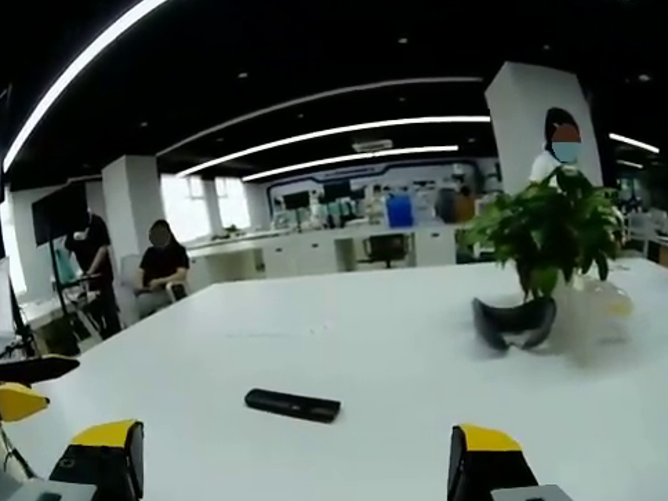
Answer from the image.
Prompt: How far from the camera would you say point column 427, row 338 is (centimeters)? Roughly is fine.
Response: 54

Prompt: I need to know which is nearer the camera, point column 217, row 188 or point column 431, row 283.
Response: point column 431, row 283

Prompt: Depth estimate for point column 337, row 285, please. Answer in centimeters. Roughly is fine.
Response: 104

